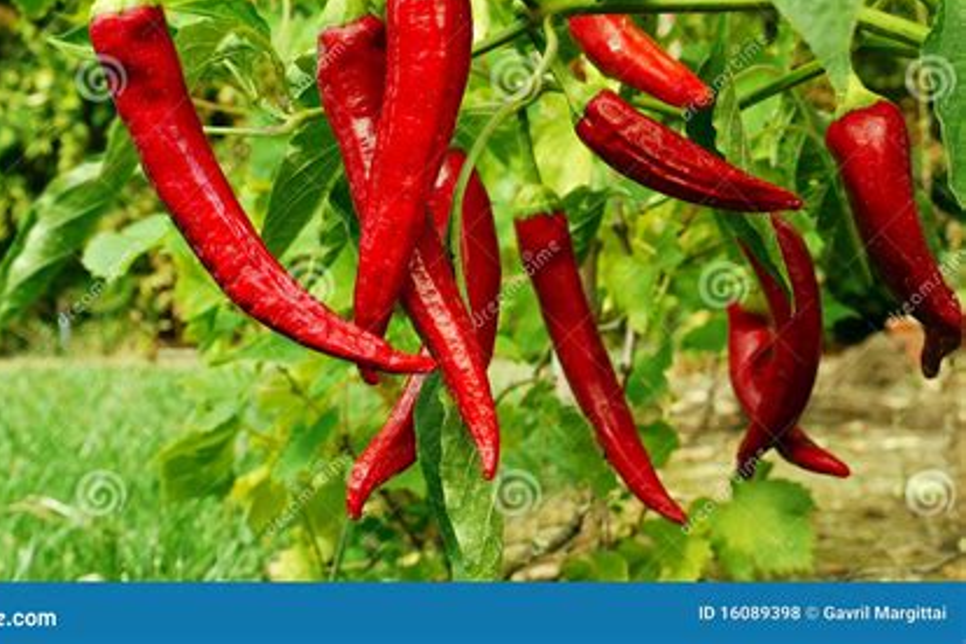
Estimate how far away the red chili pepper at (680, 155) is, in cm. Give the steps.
Edge pixels: (592, 98), (795, 210)
Actual size ~ 5.8 cm
Size in the image = sqrt((795 - 592)**2 + (210 - 98)**2) = 232 px
Focal length ~ 2270 px
Distance = focal length * actual size / size in the image = 2270 * 5.8 / 232 = 56.8 cm
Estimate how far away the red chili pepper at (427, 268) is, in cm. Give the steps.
Edge pixels: (346, 24), (486, 474)
Actual size ~ 11.1 cm
Size in the image = sqrt((486 - 346)**2 + (474 - 24)**2) = 471 px
Distance = focal length * actual size / size in the image = 2270 * 11.1 / 471 = 53.5 cm
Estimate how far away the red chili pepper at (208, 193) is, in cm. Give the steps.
Edge pixels: (102, 15), (376, 370)
Actual size ~ 10.0 cm
Size in the image = sqrt((376 - 102)**2 + (370 - 15)**2) = 448 px
Distance = focal length * actual size / size in the image = 2270 * 10.0 / 448 = 50.7 cm
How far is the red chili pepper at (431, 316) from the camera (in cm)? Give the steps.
Edge pixels: (462, 151), (354, 519)
Actual size ~ 10.2 cm
Size in the image = sqrt((462 - 354)**2 + (519 - 151)**2) = 384 px
Distance = focal length * actual size / size in the image = 2270 * 10.2 / 384 = 60.3 cm
